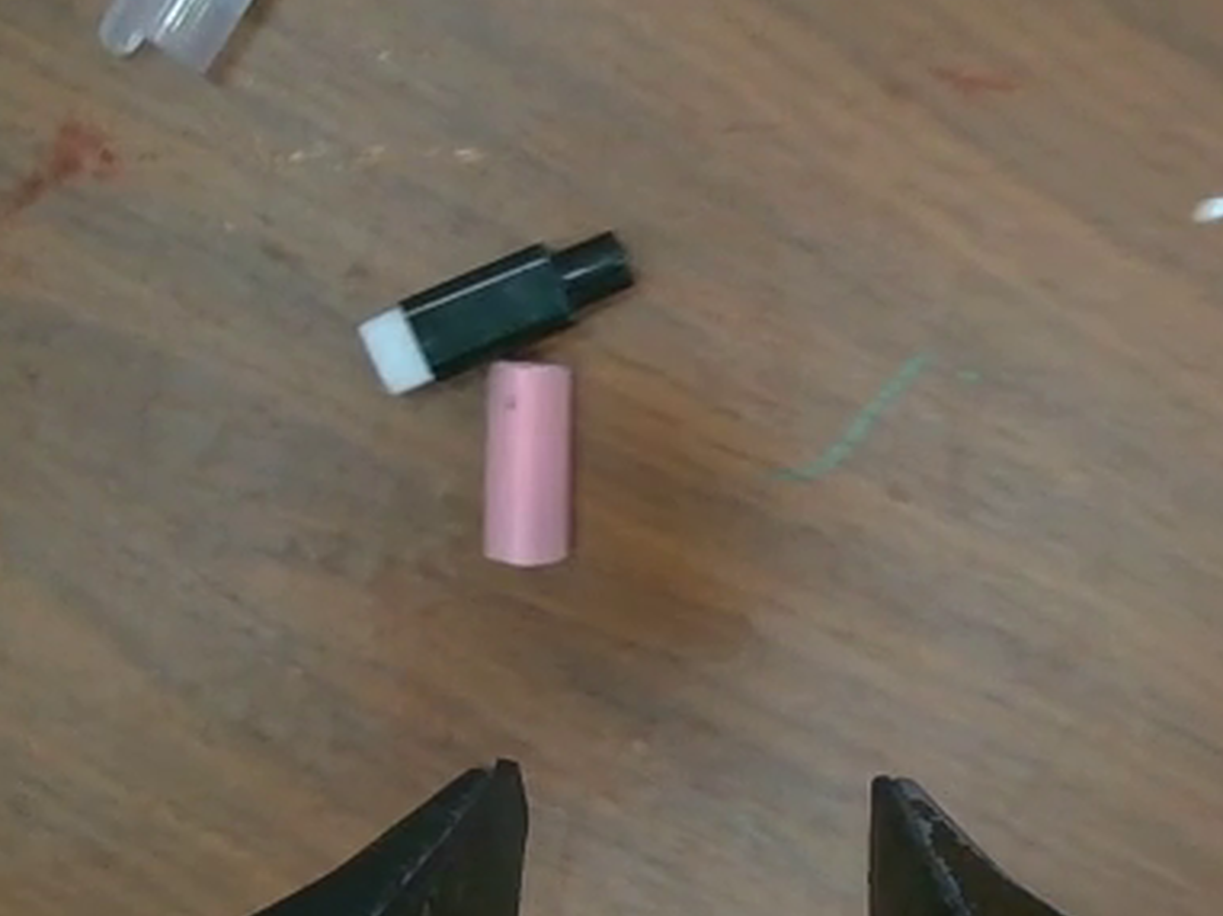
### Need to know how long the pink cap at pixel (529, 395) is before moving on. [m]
0.030 m

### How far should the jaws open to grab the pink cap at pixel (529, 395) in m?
0.012 m

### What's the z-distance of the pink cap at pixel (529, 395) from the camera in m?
0.185 m

